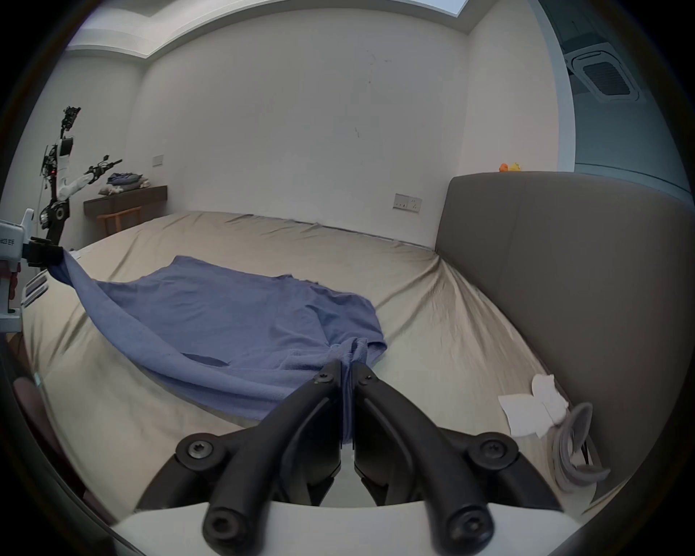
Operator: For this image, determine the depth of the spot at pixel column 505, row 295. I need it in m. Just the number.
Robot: 0.54
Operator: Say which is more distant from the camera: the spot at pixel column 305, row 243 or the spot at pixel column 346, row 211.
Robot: spot at pixel column 346, row 211
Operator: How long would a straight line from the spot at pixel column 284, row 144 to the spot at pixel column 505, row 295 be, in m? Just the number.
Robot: 1.43
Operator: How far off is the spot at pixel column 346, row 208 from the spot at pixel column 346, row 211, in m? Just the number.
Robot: 0.02
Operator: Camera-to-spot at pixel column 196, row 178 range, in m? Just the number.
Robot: 1.21
